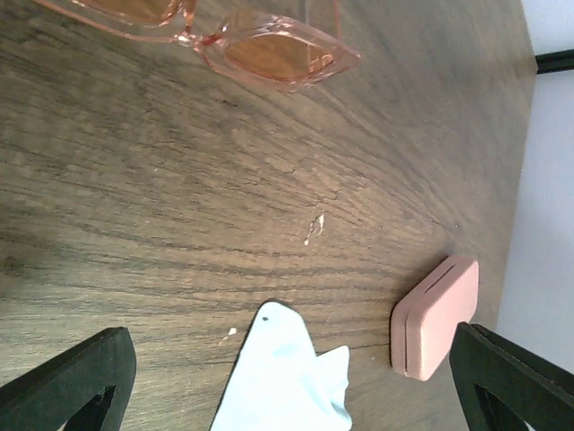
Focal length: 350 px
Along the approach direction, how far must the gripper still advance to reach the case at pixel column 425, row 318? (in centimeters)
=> Roughly 15.7 centimeters.
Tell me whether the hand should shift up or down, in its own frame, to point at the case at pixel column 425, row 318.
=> Down.
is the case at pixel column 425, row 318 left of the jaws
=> No
